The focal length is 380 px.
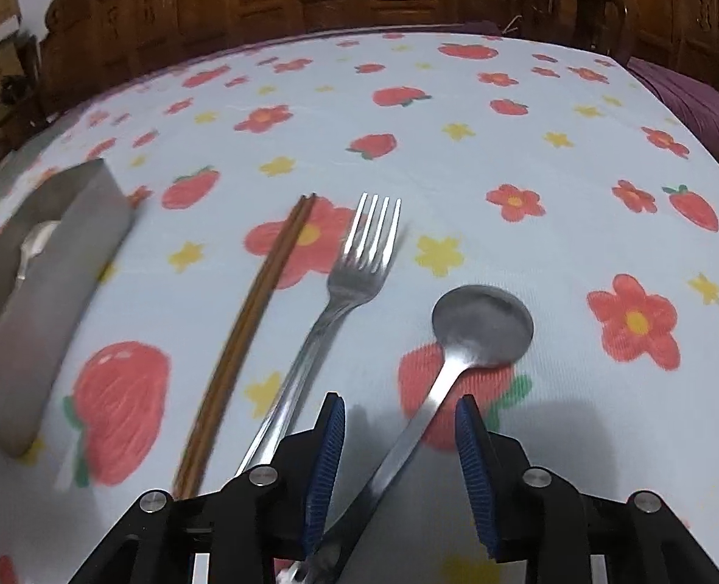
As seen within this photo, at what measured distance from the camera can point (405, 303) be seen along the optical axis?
0.170 metres

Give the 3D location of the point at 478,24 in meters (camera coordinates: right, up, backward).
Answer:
(0.325, 0.806, -0.866)

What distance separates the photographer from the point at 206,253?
21.1 centimetres

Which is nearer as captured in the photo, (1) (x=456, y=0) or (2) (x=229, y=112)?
(2) (x=229, y=112)

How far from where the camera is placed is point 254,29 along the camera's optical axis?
100.9 centimetres

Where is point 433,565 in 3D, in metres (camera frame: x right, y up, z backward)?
(0.023, -0.093, -0.101)

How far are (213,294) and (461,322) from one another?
127mm

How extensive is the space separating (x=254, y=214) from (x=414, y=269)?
11.0 cm

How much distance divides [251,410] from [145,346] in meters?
0.077

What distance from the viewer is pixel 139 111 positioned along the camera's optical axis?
1.446 feet

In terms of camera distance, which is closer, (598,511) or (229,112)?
(598,511)

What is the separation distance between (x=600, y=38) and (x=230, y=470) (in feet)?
2.991

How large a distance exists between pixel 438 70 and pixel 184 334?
14.25 inches

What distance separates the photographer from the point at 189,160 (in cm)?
29.2

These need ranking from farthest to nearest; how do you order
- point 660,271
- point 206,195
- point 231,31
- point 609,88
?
point 231,31, point 609,88, point 206,195, point 660,271

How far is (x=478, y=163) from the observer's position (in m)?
0.233

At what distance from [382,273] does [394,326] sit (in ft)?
0.095

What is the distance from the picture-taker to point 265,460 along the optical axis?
0.132 meters

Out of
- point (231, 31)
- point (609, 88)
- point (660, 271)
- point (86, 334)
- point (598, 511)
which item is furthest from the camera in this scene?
point (231, 31)

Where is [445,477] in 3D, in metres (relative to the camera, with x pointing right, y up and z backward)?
(0.030, -0.066, -0.121)

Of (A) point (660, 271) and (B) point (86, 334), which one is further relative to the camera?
(B) point (86, 334)

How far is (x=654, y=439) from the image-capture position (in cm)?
11.0

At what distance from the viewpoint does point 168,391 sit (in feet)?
0.516
